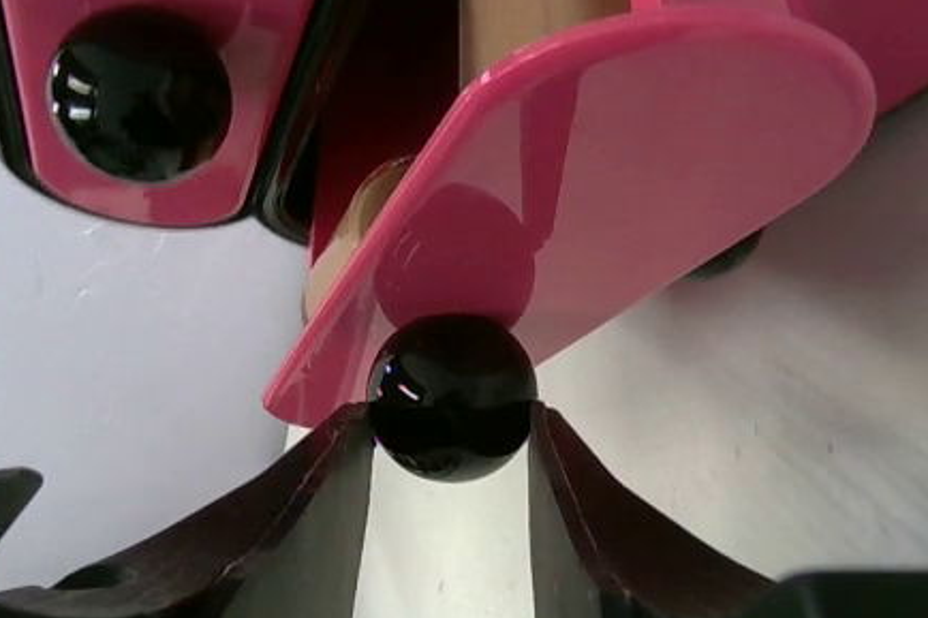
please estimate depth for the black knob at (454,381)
5.4 inches
